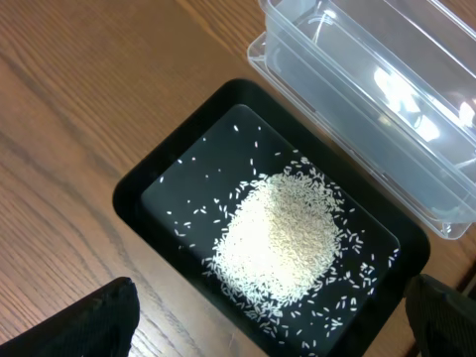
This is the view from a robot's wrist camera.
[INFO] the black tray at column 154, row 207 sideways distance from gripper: left by 4.7 in
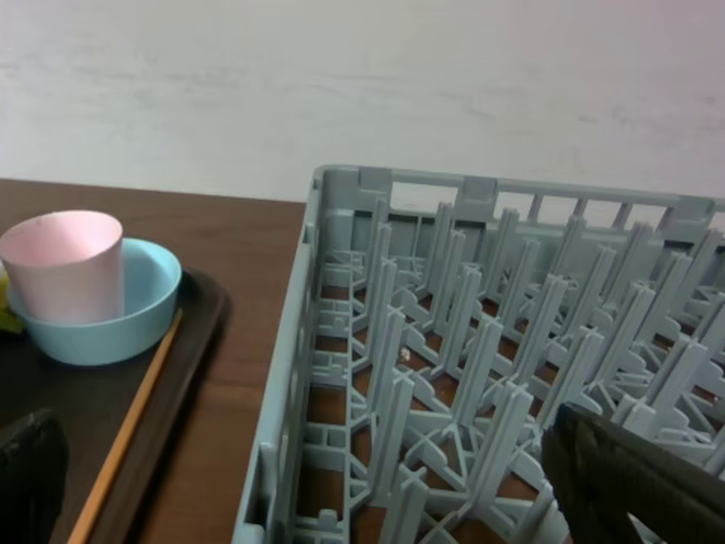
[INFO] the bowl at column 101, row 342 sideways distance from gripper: left by 5.2 in
